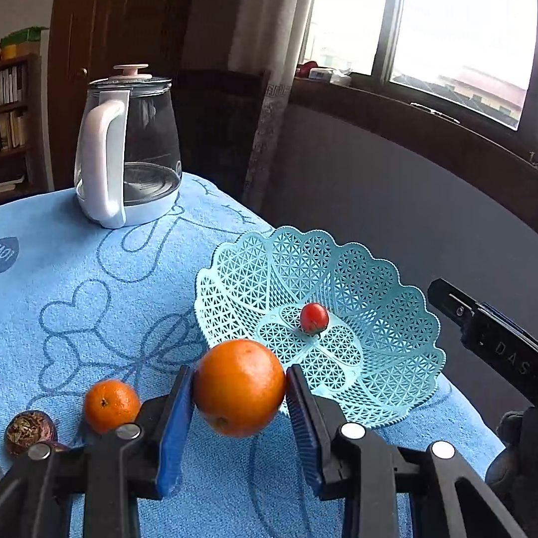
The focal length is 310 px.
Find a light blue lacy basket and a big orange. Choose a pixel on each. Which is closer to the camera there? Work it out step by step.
Light blue lacy basket: at (388, 315), depth ≈ 27.8 cm
Big orange: at (240, 388), depth ≈ 10.4 cm
Comparison: 10.4 < 27.8
Closer: big orange
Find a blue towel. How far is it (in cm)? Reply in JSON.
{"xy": [54, 285], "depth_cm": 26.9}
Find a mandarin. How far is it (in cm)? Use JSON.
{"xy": [111, 405], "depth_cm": 17.0}
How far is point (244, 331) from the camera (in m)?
0.264
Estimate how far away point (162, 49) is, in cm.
131.2
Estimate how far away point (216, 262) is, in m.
0.262
